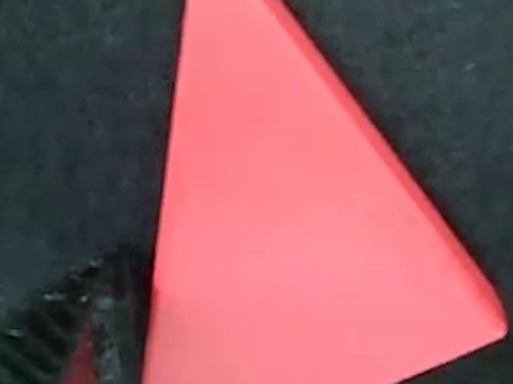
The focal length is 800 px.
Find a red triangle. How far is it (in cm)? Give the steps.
Location: (316, 282)
Opposite edges: (163, 201), (452, 234)
Span in the image = sqrt((452 - 163)^2 + (234 - 201)^2) = 291 px
Actual span ≈ 3.9 cm
Distance from the camera = focal length * actual span / span in the image = 800 * 3.9 / 291 = 10.7 cm
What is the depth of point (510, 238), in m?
0.110
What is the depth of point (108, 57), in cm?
9.8
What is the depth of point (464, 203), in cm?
10.8
